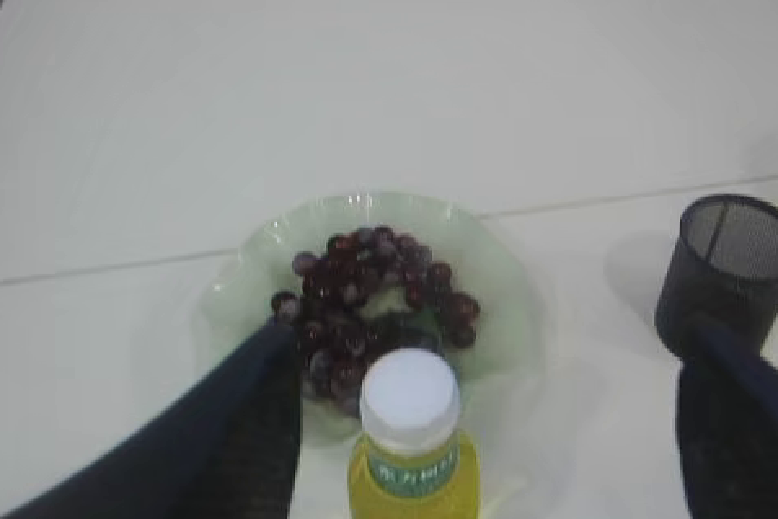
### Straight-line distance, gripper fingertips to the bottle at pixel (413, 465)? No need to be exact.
23 cm

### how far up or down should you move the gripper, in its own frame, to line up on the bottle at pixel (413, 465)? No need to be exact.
down 16 cm

